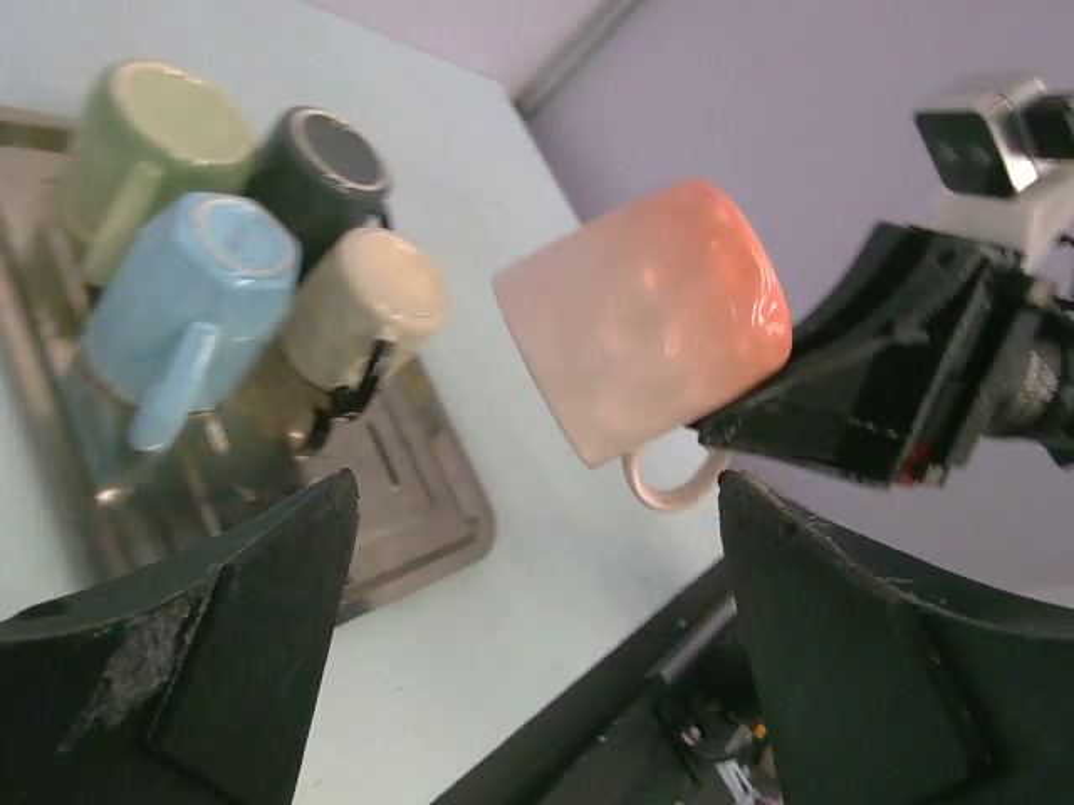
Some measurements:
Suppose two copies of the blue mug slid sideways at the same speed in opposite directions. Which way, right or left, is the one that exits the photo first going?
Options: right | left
left

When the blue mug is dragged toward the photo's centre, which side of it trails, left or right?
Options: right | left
left

